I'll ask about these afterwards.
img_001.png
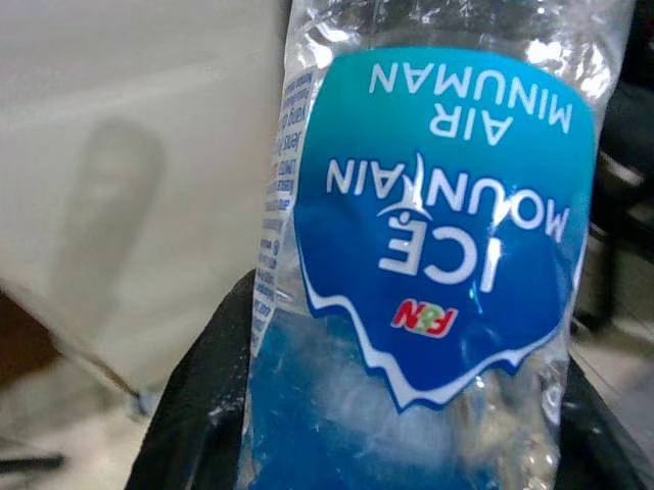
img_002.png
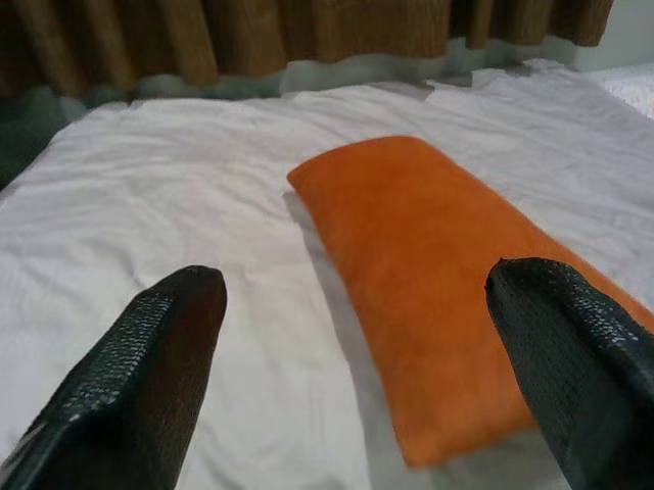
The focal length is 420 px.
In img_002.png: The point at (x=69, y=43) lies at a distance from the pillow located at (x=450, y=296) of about 96 centimeters.
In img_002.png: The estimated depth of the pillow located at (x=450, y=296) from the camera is 33 centimeters.
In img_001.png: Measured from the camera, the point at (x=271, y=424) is 6 centimeters away.
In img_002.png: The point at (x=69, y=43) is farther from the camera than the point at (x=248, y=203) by 21 centimeters.
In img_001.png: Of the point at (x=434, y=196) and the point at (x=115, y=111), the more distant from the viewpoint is the point at (x=115, y=111).
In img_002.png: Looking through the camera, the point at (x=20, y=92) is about 93 centimeters away.
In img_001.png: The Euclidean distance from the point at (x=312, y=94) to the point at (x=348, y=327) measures 4 centimeters.
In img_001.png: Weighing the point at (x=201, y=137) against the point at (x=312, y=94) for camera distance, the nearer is the point at (x=312, y=94).
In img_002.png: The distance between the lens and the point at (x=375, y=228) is 43 centimeters.
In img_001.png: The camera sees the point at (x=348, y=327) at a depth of 6 centimeters.
